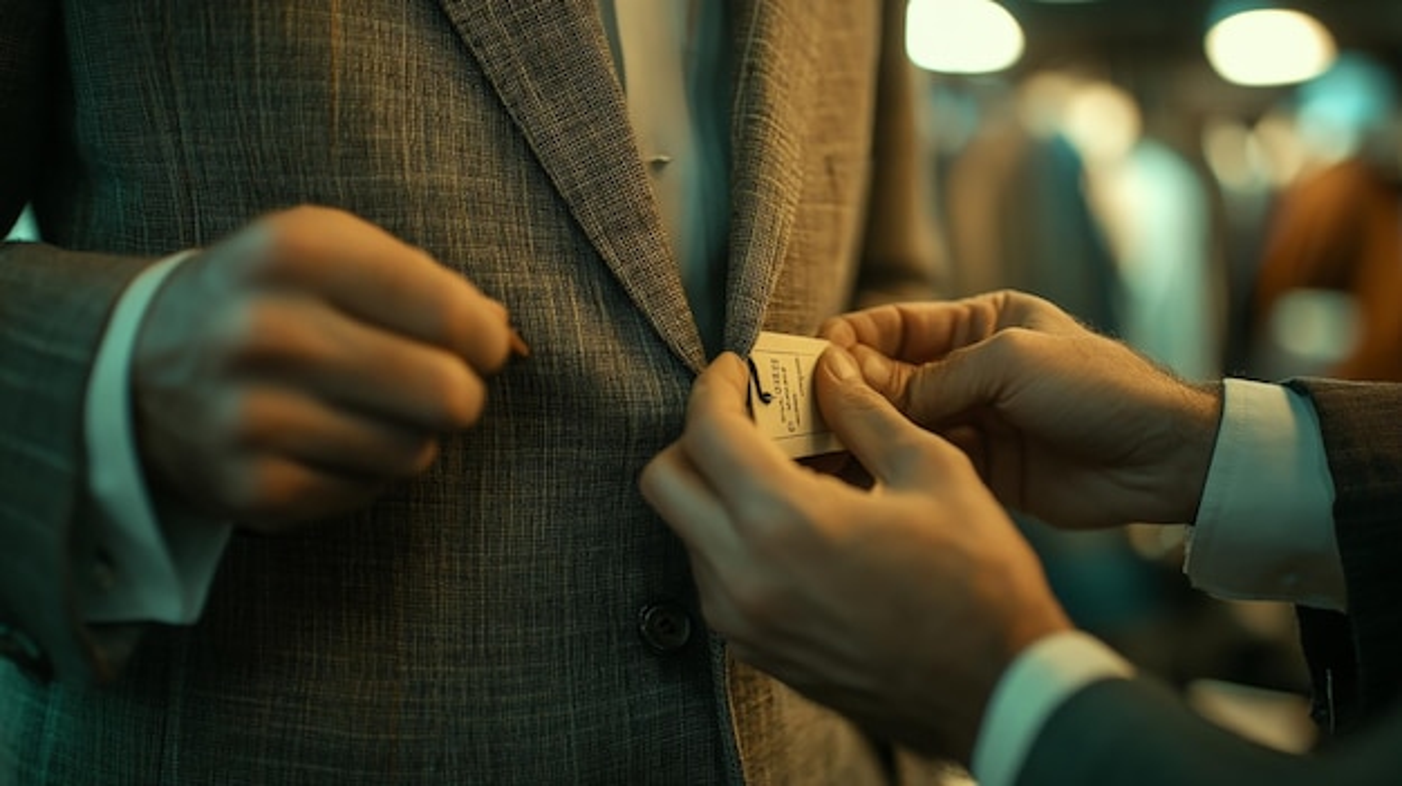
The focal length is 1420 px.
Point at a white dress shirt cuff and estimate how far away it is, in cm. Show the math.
Pixel: (124, 500)
Edge pixels: (133, 281), (146, 621)
Span in pixels = sqrt((146 - 133)**2 + (621 - 281)**2) = 340 px
True span ~ 11.5 cm
Depth = focal length * true span / span in pixels = 1420 * 11.5 / 340 = 48.0 cm
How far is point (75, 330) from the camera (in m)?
0.471
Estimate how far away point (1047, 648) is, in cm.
49.0
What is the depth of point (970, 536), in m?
0.501
